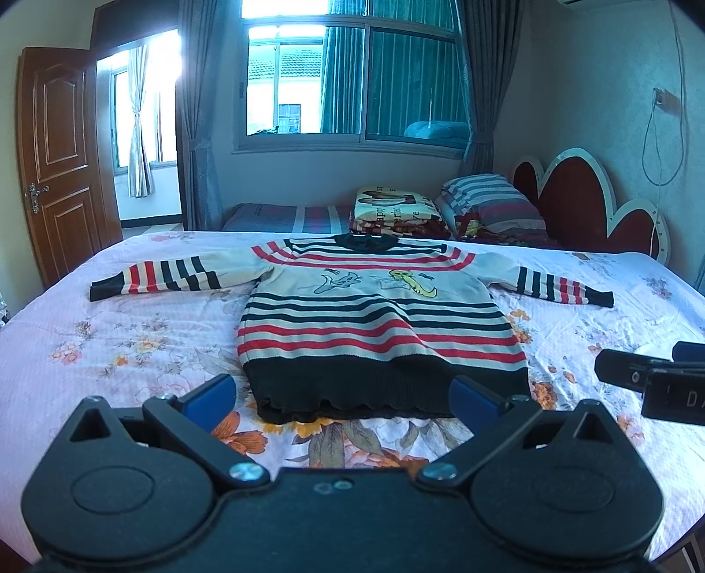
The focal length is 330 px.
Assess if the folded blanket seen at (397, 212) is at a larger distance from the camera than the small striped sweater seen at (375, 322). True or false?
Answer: True
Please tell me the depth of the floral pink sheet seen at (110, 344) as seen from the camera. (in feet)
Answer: 1.3
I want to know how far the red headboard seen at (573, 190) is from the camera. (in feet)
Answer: 4.9
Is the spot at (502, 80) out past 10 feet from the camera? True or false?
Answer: False
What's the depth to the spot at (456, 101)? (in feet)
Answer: 6.7
